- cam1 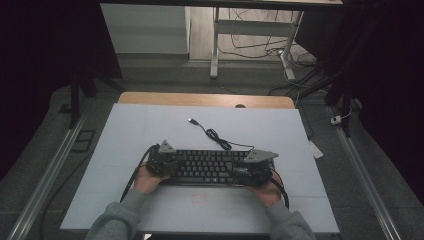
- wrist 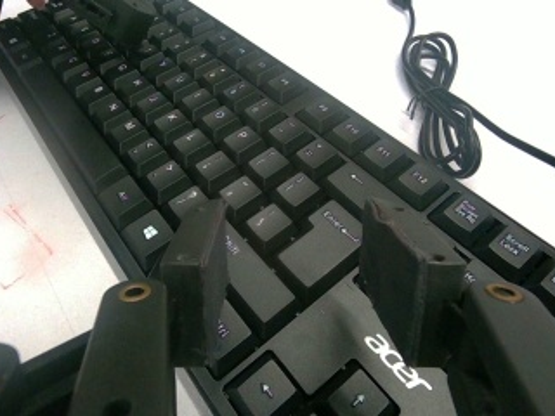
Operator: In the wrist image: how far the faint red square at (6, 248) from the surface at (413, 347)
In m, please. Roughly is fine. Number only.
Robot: 0.17
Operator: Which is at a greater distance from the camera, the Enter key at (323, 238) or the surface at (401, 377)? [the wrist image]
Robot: Enter key at (323, 238)
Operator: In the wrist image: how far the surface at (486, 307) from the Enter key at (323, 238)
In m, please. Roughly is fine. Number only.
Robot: 0.08
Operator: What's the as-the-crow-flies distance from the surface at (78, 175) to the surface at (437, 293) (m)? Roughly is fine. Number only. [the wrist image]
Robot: 0.16
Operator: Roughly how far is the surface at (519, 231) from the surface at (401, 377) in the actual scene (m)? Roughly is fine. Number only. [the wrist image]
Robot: 0.07
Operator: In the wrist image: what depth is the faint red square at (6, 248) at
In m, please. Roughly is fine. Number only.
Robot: 0.16
